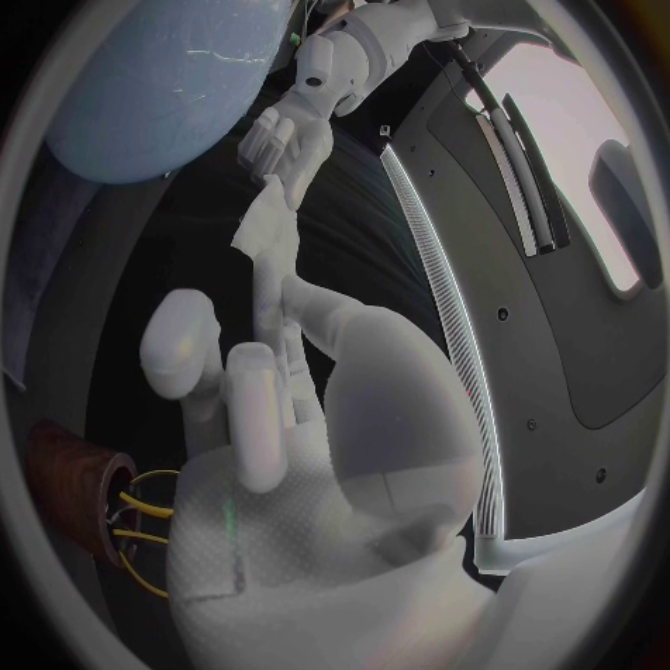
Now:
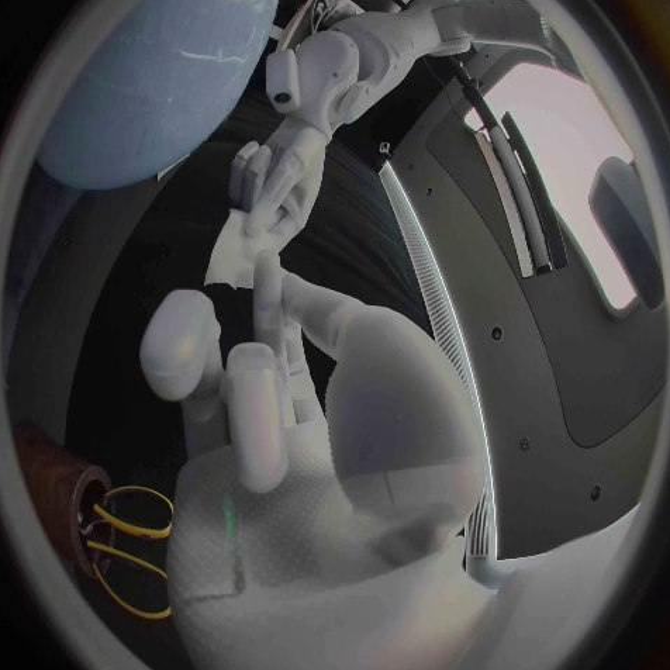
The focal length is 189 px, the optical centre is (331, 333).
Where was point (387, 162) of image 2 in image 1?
[388, 145]
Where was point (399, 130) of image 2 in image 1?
[399, 113]
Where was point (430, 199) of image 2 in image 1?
[432, 180]
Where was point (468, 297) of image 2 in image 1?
[473, 278]
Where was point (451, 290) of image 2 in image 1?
[456, 271]
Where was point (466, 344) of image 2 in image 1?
[472, 324]
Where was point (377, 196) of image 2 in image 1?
[379, 179]
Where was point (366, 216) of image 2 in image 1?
[369, 200]
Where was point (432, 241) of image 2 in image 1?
[436, 222]
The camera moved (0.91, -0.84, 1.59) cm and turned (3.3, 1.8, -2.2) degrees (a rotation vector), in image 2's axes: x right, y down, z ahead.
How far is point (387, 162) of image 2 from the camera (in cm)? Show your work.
In image 1: (388, 145)
Lens distortion: too large to triangulate
Depth by eye ≈ 227.0 cm
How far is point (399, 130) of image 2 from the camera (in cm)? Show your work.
In image 1: (399, 113)
Lens distortion: too large to triangulate
Depth by eye ≈ 198.8 cm
